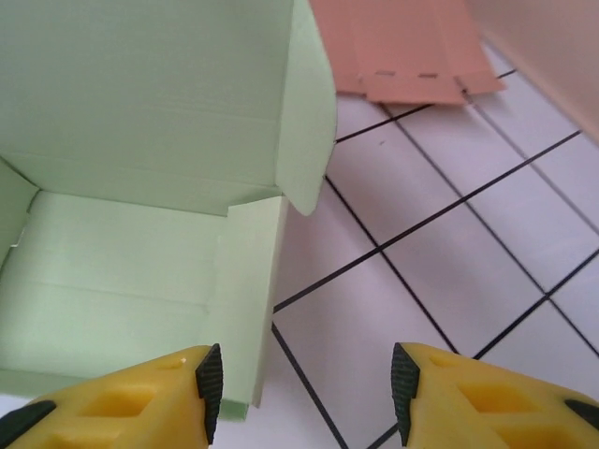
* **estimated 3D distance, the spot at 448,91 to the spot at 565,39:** 17.3 cm
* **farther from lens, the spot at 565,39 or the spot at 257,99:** the spot at 565,39
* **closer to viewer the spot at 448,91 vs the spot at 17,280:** the spot at 17,280
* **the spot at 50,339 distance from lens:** 20.9 cm
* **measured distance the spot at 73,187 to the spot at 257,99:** 16.1 cm
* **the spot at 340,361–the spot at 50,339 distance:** 17.2 cm
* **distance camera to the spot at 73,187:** 23.6 cm
